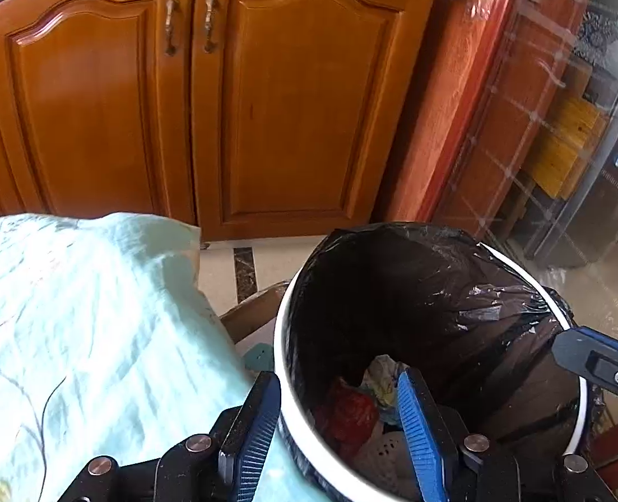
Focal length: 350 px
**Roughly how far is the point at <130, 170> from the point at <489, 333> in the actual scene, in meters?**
About 0.725m.

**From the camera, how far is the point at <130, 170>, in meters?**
I'd estimate 0.670m.

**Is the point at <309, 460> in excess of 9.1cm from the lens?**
Yes

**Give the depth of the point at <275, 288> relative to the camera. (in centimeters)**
The depth is 54.9cm.

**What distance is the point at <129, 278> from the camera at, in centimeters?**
It's about 21.7cm away.

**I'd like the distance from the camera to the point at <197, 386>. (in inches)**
The camera is 6.7in from the point at <197, 386>.

